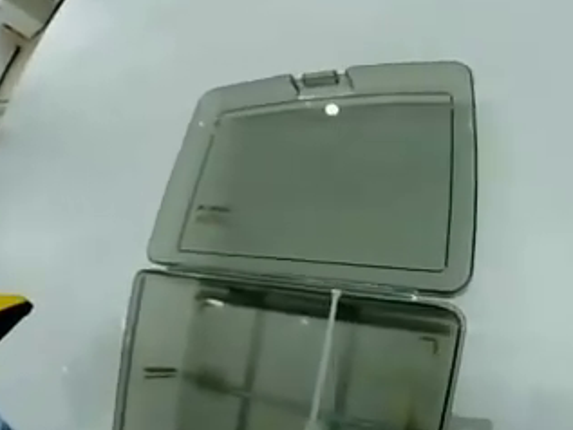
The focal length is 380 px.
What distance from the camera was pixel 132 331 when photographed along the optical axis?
0.599 feet

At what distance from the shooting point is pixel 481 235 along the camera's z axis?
165 millimetres

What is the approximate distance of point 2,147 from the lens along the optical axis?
52.6cm

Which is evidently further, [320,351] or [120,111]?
[120,111]

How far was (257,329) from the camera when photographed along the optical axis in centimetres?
19.9

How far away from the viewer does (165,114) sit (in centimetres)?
30.2

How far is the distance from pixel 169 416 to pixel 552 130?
272 millimetres

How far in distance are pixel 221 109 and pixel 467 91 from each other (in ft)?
0.467

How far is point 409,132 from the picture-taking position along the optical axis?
176mm

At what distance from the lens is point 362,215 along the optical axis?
0.171m

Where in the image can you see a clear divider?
(322, 378)

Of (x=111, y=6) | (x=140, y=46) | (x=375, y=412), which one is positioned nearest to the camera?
(x=375, y=412)

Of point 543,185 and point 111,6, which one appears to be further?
point 111,6

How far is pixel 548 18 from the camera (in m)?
0.183

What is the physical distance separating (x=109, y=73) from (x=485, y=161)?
1.296 ft

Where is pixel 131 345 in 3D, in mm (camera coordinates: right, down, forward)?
(-83, 66, 180)

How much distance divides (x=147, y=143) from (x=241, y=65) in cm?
9.9

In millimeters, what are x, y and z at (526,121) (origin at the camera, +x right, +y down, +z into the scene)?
(126, -55, 172)
